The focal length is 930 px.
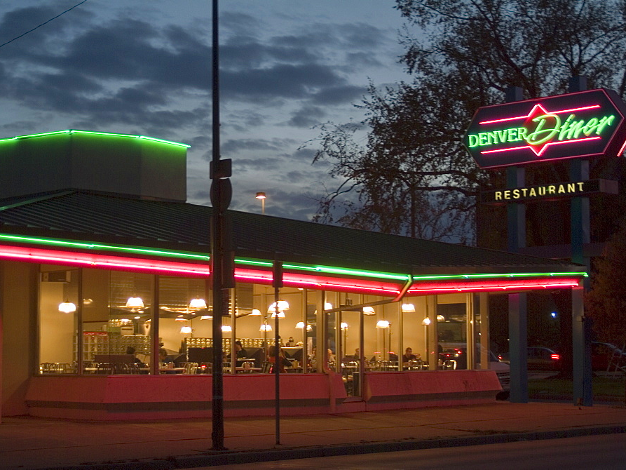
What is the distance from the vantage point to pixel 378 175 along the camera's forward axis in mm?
34986

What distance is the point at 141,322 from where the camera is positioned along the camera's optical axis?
66.8 ft

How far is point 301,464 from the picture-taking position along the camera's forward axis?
1393cm

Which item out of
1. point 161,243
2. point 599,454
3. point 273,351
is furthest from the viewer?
point 273,351

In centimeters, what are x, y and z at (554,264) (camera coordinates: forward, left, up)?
(2518, -657, -79)

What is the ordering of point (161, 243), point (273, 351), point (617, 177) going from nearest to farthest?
1. point (161, 243)
2. point (273, 351)
3. point (617, 177)

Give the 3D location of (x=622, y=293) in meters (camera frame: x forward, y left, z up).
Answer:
(24.05, -8.04, -1.52)

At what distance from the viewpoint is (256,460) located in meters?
14.3

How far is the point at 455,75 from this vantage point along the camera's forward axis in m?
34.2

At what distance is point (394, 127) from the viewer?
3477 centimetres

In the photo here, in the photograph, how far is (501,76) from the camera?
34.3m

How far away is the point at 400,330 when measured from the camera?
25.3m

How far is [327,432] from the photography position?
17.8 metres

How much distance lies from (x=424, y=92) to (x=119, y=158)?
1415cm

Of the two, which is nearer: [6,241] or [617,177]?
[6,241]

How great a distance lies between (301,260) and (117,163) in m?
7.05

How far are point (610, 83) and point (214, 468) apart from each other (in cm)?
2517

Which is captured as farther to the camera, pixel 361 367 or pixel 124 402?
pixel 361 367

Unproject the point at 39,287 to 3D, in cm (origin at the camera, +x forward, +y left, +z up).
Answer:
(2052, 608, -118)

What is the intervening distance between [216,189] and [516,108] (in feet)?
45.9

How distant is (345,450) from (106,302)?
7.09 metres

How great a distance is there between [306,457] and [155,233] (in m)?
6.17

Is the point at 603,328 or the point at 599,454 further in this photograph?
the point at 603,328
